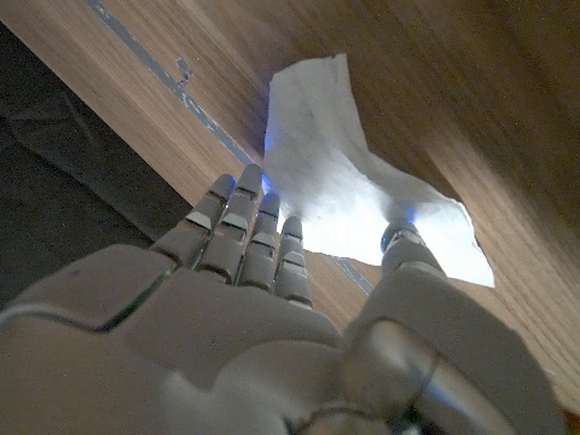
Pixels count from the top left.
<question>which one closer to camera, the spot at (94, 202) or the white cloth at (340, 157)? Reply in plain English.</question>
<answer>Of the two, the spot at (94, 202) and the white cloth at (340, 157), the one nearest the camera is the white cloth at (340, 157).</answer>
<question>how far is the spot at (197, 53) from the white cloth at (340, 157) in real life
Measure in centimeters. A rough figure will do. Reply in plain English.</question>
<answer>The white cloth at (340, 157) and the spot at (197, 53) are 11 cm apart.</answer>
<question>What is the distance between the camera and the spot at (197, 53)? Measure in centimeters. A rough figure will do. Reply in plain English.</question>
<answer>The distance from the camera to the spot at (197, 53) is 16 cm.</answer>
